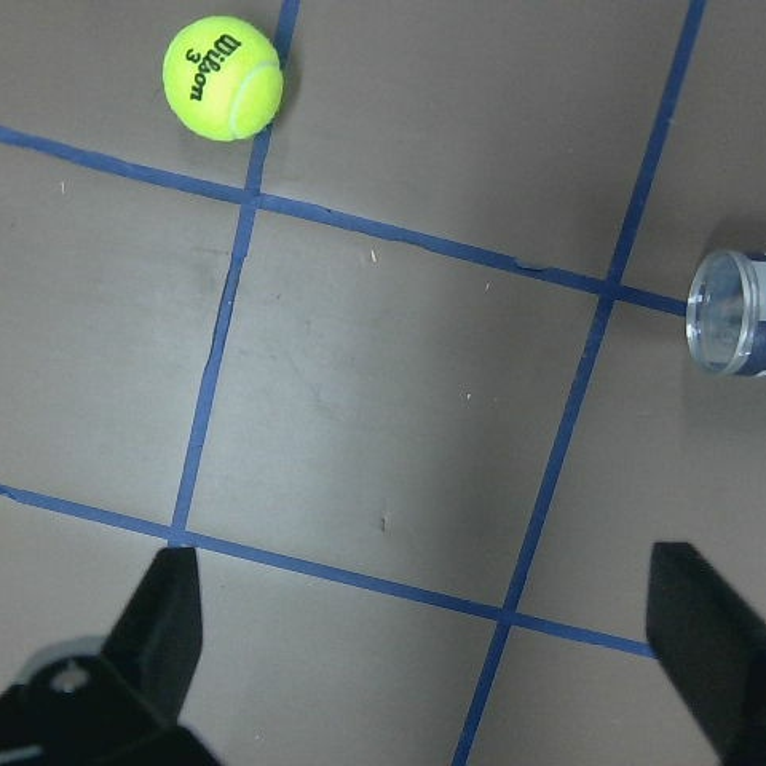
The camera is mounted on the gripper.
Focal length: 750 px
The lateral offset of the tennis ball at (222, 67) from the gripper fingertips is 95 millimeters to the left.
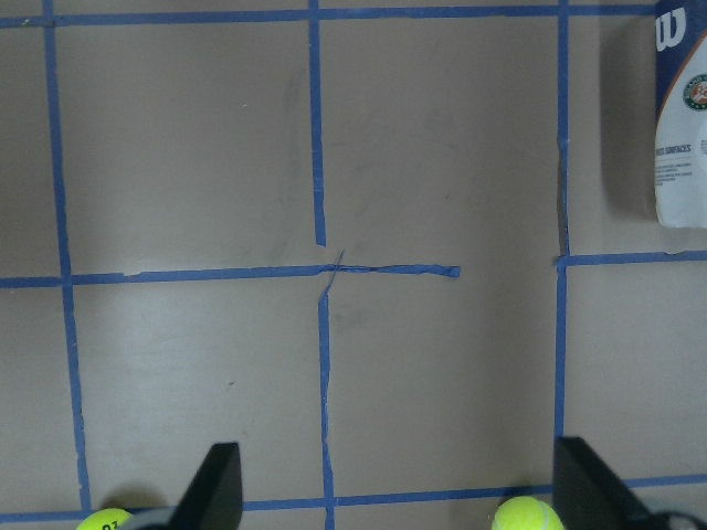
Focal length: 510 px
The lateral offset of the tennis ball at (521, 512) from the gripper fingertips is 146 millimeters to the right.
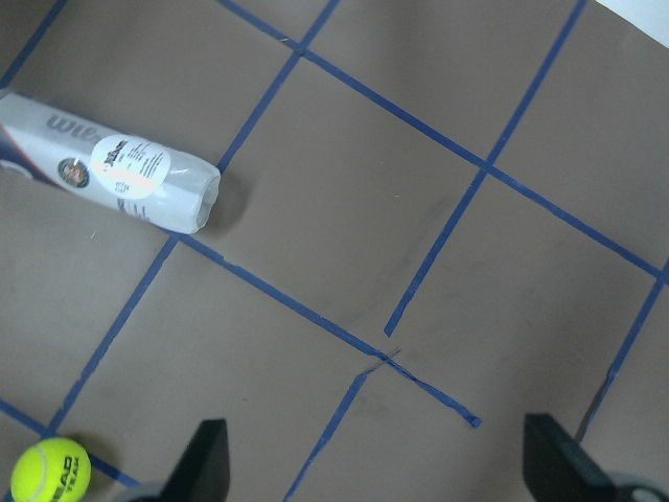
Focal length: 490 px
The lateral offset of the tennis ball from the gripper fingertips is 267 millimeters to the left.
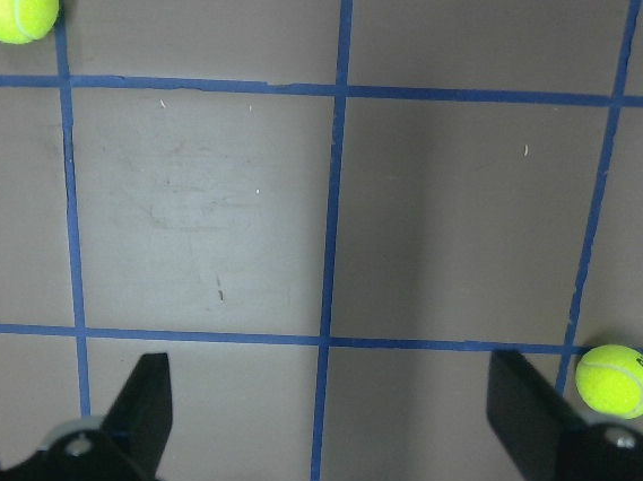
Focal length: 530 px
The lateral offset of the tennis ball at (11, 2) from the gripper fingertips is 217 millimeters to the left.
